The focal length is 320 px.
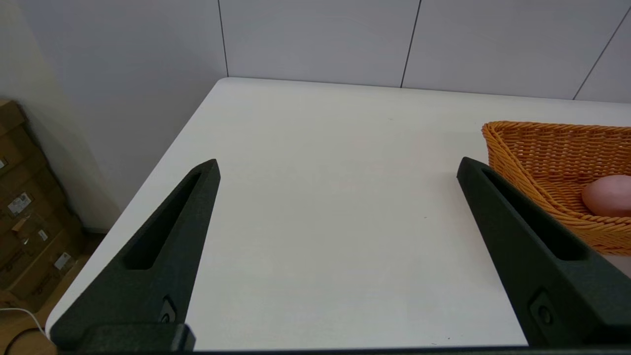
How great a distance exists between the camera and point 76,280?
307mm

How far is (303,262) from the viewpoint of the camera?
34.7 cm

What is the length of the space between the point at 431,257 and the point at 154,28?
676 mm

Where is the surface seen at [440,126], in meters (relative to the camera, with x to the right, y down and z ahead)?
(0.225, -0.103, 0.595)

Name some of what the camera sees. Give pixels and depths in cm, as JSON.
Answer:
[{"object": "basket", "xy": [522, 148], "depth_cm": 45.2}, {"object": "peach", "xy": [609, 196], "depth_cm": 40.2}]

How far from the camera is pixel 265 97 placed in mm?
635

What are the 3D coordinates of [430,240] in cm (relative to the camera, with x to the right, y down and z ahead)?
(13.3, 7.1, 38.4)

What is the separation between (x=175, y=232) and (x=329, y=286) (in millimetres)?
267

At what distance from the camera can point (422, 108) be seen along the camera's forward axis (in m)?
0.647

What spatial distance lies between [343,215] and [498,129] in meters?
0.245

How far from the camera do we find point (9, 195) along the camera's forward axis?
2.704 ft

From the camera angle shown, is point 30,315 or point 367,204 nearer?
point 367,204

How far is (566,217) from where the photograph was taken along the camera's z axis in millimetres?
305

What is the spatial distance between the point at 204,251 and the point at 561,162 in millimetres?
506

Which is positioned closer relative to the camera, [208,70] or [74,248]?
[208,70]

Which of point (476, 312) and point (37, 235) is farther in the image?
point (37, 235)

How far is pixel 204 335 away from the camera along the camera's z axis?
0.281 m

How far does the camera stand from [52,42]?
0.670 metres
